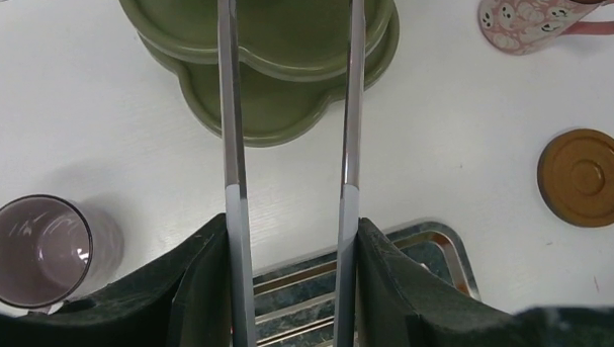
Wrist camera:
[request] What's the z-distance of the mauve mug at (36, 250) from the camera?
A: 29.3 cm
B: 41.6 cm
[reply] B: 41.6 cm
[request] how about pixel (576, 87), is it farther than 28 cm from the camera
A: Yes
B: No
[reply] A: Yes
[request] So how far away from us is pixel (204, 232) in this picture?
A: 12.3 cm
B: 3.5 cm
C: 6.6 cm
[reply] A: 12.3 cm
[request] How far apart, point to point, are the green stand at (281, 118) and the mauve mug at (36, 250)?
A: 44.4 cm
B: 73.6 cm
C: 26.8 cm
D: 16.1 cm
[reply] C: 26.8 cm
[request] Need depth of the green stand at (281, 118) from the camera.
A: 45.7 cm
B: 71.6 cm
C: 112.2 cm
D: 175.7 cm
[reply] A: 45.7 cm
